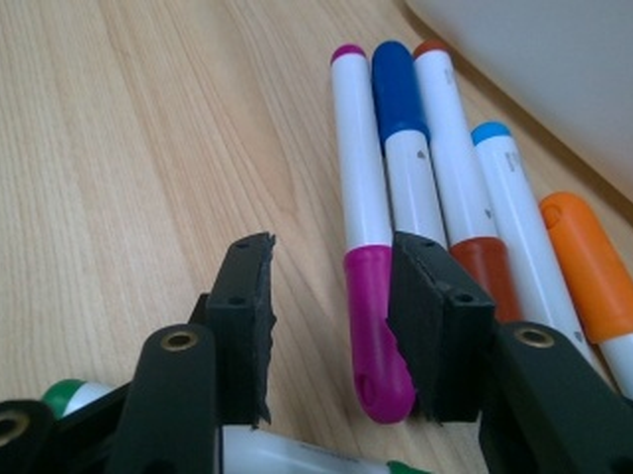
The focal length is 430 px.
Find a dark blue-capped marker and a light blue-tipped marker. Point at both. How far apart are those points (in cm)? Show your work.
Dark blue-capped marker: pixel (402, 139), depth ≈ 14.4 cm
Light blue-tipped marker: pixel (519, 228), depth ≈ 13.1 cm
Gap across the image ≈ 4.4 cm
Depth gap = 14.4 - 13.1 = 1.3 cm
Total distance = sqrt(gap across the image^2 + depth gap^2) = sqrt(4.4^2 + 1.3^2) = 4.6 cm
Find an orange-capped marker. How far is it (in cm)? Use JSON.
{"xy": [604, 287], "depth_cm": 12.2}
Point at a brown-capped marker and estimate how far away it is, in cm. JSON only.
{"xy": [459, 186], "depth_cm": 13.7}
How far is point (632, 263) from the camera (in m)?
0.141
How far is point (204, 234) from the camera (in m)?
0.143
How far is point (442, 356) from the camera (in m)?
0.072
